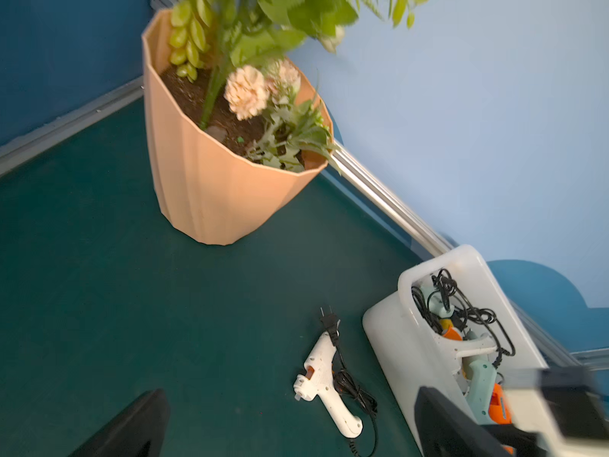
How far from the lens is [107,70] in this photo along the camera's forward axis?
15.03 inches

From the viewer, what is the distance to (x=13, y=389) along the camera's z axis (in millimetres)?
195

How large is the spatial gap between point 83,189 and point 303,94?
27.6 centimetres

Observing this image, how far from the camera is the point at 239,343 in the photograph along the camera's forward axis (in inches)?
12.11

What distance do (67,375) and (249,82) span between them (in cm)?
29.6

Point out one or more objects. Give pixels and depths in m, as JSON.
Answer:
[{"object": "white gun", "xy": [324, 376], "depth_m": 0.328}, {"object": "storage box", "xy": [383, 336], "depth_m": 0.384}, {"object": "flower pot", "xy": [210, 189], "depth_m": 0.232}]

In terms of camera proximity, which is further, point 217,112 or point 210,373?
point 210,373

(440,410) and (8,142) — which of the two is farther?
(8,142)

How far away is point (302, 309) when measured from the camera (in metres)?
0.379

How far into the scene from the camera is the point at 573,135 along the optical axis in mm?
416

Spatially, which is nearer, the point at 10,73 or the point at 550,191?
the point at 10,73

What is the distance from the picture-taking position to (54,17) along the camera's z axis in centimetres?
28.7

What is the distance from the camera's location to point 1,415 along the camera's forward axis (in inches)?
7.30

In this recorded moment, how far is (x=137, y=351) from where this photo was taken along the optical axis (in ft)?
0.823

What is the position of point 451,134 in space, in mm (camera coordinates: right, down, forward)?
(252, -149, 465)

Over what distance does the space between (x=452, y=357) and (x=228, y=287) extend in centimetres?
35.5

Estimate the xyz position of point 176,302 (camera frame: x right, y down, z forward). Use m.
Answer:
(-0.151, 0.082, 0.291)

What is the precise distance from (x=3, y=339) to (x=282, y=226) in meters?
0.329
